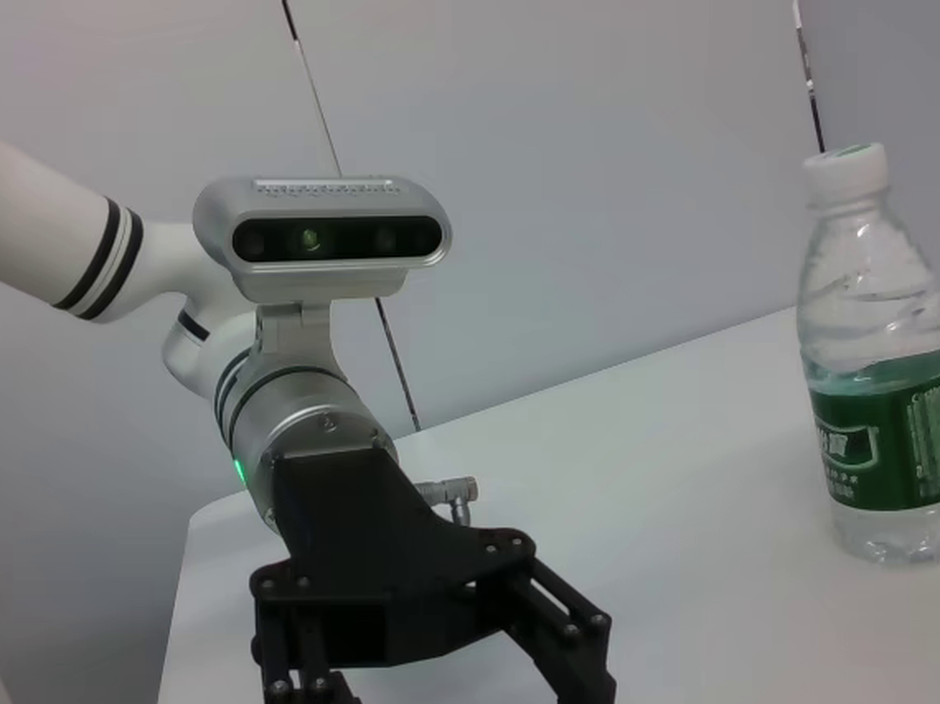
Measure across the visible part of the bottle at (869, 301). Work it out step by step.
Physical span ≈ 17.8 cm
Edges: (847, 149), (909, 563)
Apparent span = √((909 - 847)² + (563 - 149)²) = 419 px
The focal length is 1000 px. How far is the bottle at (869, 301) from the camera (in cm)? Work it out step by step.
Distance from the camera = focal length · physical span / apparent span = 1000 · 17.8 / 419 = 42.5 cm
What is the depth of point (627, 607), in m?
0.47
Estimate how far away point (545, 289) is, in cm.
85.0
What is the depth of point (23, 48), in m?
0.73
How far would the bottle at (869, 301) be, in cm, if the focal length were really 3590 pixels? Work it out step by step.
Distance from the camera = focal length · physical span / apparent span = 3590 · 17.8 / 419 = 152.5 cm
